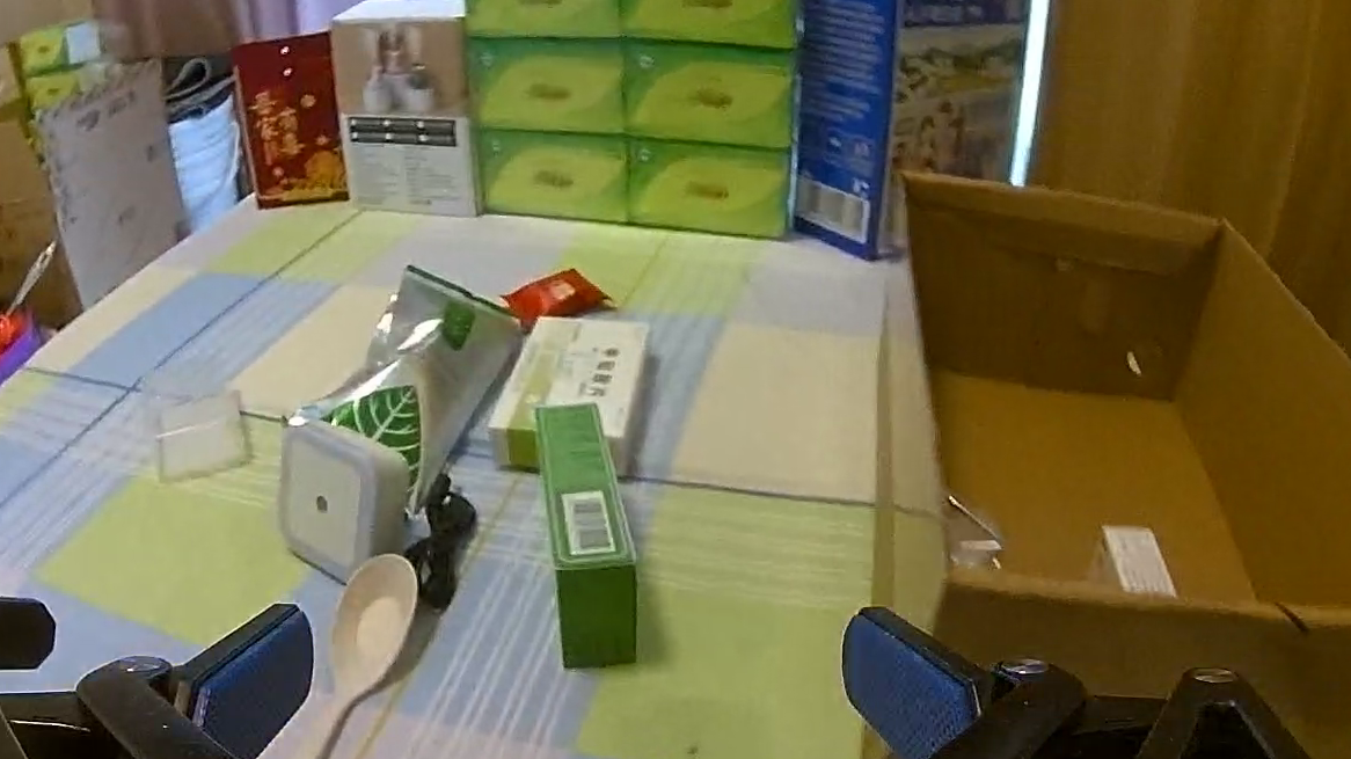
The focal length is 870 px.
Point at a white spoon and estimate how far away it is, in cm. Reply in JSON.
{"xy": [378, 601], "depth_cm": 35.9}
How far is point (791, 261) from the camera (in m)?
0.66
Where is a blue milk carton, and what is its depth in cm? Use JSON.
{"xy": [912, 0], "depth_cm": 55.1}
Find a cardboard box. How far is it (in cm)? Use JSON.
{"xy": [1098, 362], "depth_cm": 47.3}
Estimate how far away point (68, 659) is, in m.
0.34
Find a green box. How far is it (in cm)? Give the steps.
Position in the image: (590, 539)
Edge pixels: (549, 539), (628, 529)
Size in the image = sqrt((628 - 549)^2 + (539 - 529)^2) = 80 px
Real size ≈ 3.1 cm
Depth = focal length * real size / size in the image = 870 * 3.1 / 80 = 33.7 cm
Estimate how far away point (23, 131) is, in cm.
107.5
